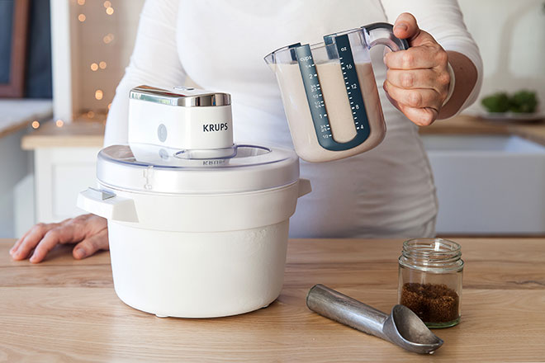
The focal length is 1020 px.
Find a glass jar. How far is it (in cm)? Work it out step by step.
Location: (431, 280)
Endpoints: (424, 238), (439, 327)
Apparent size = √((439 - 424)² + (327 - 238)²) = 90 px
True size ≈ 9.4 cm
Distance from the camera = focal length × true size / apparent size = 1020 × 9.4 / 90 = 106.5 cm
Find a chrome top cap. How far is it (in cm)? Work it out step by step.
Location: (180, 96)
Endpoints: (129, 93), (230, 100)
Apparent size = √((230 - 129)² + (100 - 93)²) = 101 px
True size ≈ 10.6 cm
Distance from the camera = focal length × true size / apparent size = 1020 × 10.6 / 101 = 107.0 cm
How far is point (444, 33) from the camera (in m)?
1.348
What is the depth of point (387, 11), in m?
1.414
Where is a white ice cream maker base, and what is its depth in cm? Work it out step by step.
Location: (193, 208)
Endpoints: (154, 87), (226, 315)
Apparent size = √((226 - 154)² + (315 - 87)²) = 239 px
True size ≈ 24.6 cm
Distance from the camera = focal length × true size / apparent size = 1020 × 24.6 / 239 = 105.0 cm
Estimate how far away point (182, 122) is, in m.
1.055
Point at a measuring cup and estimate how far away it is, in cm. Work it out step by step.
Location: (333, 92)
Endpoints: (316, 162), (349, 30)
Apparent size = √((349 - 316)² + (162 - 30)²) = 136 px
True size ≈ 14.9 cm
Distance from the camera = focal length × true size / apparent size = 1020 × 14.9 / 136 = 111.8 cm
